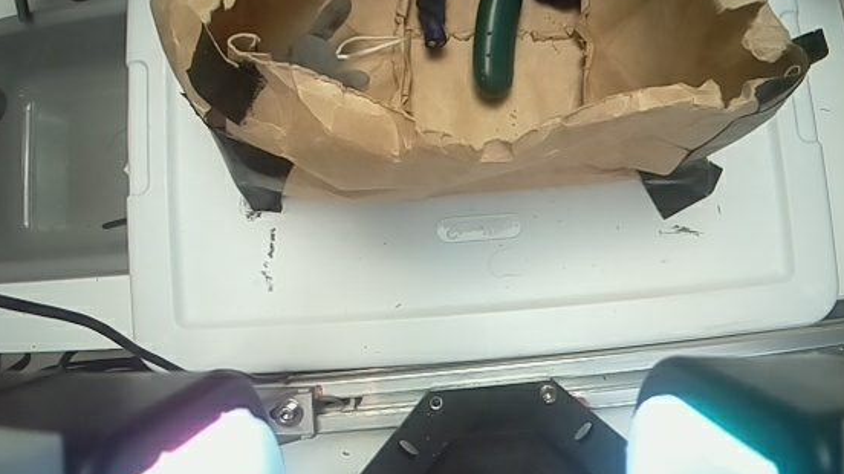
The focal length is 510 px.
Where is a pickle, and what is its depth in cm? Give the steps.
Position in the image: (497, 31)
Edges: (474, 32), (515, 37)
Span in pixels = sqrt((515 - 474)**2 + (37 - 32)**2) = 41 px
True span ~ 2.3 cm
Distance = focal length * true span / span in pixels = 510 * 2.3 / 41 = 28.6 cm
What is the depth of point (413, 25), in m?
0.297
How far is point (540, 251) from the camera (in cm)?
28.9
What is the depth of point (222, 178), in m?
0.297
